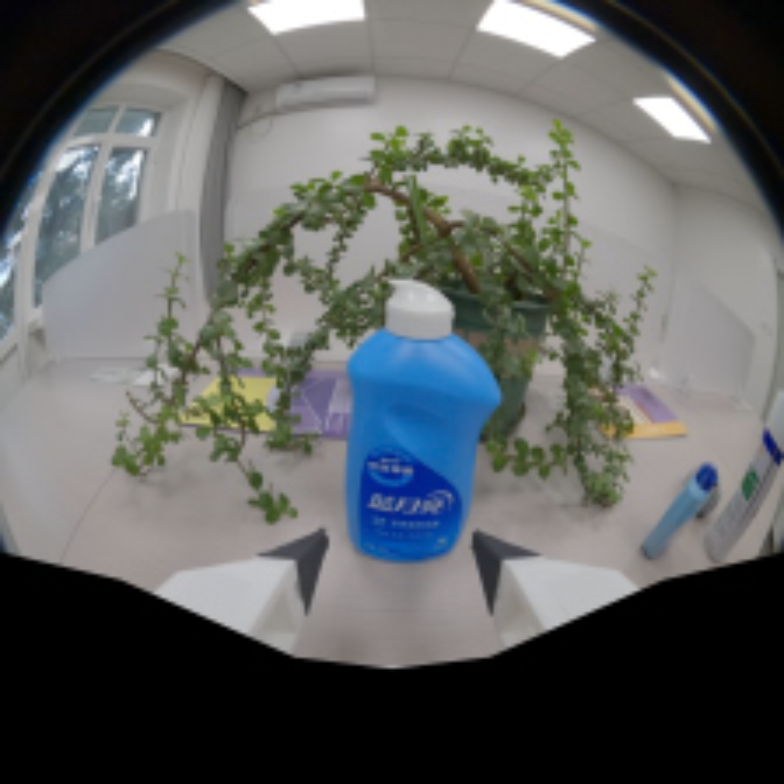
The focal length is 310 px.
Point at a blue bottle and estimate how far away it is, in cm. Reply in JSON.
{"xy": [421, 397], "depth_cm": 14.0}
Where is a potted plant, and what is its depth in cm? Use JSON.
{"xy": [498, 306], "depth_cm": 20.8}
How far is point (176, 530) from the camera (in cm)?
20.1
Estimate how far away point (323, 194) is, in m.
0.25
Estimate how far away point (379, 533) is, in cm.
19.1
